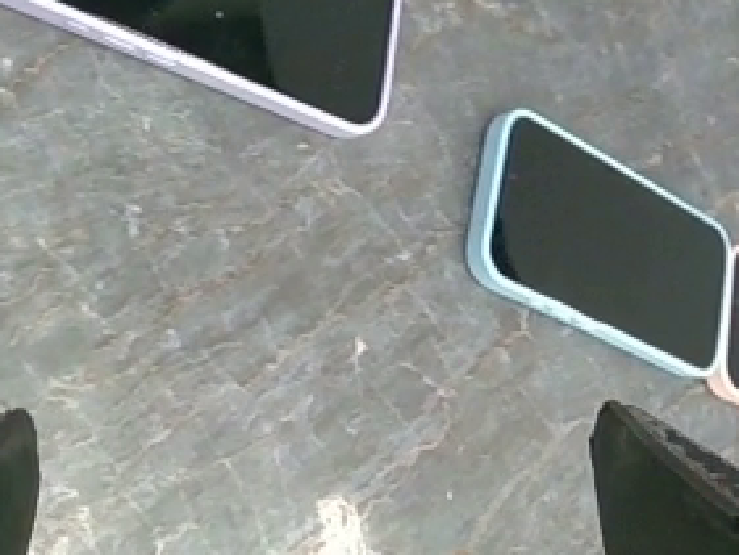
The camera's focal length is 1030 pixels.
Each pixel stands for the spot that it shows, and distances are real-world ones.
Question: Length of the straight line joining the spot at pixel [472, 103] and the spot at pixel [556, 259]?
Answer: A straight line from the spot at pixel [472, 103] to the spot at pixel [556, 259] would be 7.1 cm long.

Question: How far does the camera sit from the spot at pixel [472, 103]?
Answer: The camera sees the spot at pixel [472, 103] at a depth of 42.1 cm.

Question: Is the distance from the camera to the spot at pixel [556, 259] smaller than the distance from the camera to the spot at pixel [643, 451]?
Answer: No

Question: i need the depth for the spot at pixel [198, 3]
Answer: Measured from the camera, the spot at pixel [198, 3] is 33.3 cm away.

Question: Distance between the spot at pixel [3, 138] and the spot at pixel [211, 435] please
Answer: Taking depth into account, the spot at pixel [3, 138] and the spot at pixel [211, 435] are 11.1 cm apart.

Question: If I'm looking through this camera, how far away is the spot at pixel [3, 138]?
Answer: The camera sees the spot at pixel [3, 138] at a depth of 29.9 cm.

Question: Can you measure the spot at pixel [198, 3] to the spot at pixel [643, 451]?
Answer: The spot at pixel [198, 3] and the spot at pixel [643, 451] are 24.7 cm apart.

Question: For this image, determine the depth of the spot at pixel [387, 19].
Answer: From where the picture was taken, the spot at pixel [387, 19] is about 38.2 cm away.

